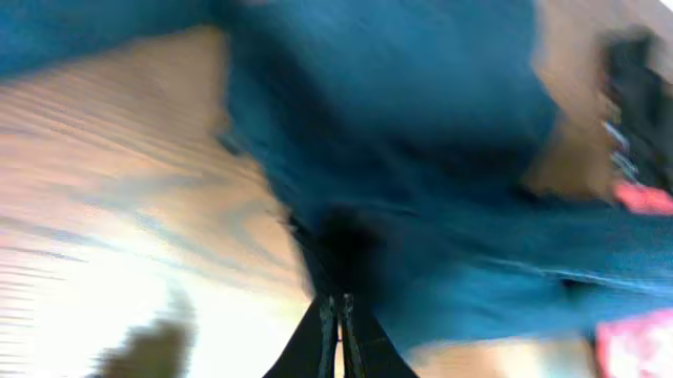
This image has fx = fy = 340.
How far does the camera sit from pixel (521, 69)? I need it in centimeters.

The camera is 46.8 cm from pixel (521, 69).

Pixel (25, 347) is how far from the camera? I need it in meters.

Approximately 0.248 m.

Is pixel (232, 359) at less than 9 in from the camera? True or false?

false

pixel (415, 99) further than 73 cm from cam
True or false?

false

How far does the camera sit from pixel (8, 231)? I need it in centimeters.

Its depth is about 24.8 cm.

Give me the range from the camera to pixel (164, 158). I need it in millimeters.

292 mm or so.

